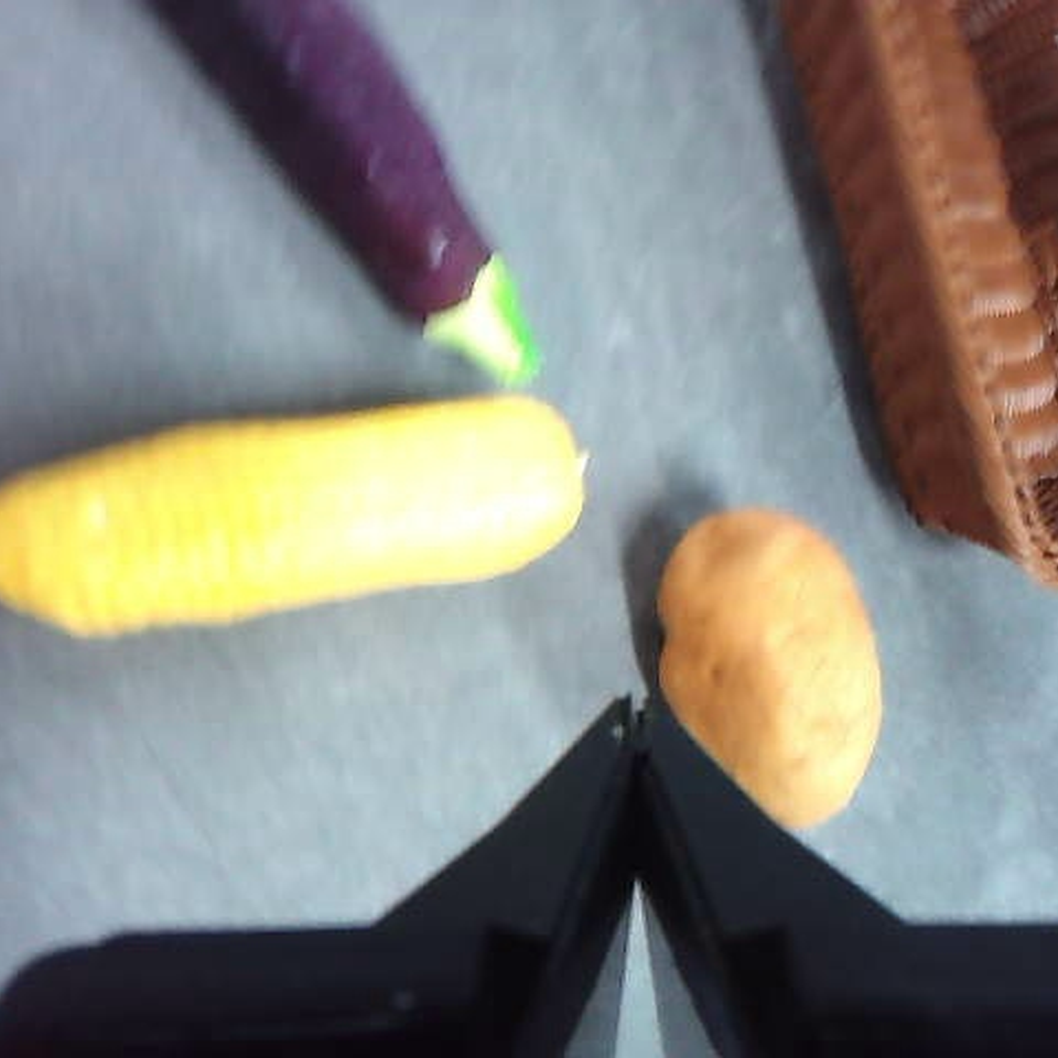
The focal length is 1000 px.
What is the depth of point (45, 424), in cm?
21.9
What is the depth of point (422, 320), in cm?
26.3
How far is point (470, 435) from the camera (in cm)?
24.0
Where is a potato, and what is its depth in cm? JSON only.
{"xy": [770, 662], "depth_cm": 26.9}
